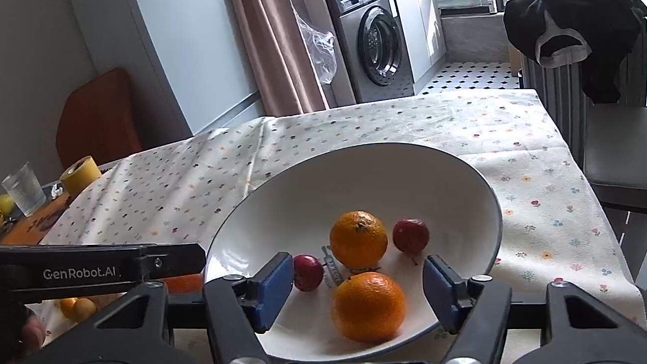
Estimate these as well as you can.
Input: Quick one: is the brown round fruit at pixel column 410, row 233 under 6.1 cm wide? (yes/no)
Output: yes
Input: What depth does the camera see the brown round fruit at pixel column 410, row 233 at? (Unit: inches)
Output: approximately 9.5 in
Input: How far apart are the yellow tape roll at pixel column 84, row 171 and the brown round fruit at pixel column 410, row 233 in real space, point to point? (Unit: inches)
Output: approximately 23.8 in
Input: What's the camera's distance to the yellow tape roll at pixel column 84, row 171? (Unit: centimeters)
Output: approximately 53.3 cm
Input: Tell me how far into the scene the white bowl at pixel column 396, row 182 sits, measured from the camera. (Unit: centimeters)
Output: approximately 30.4 cm
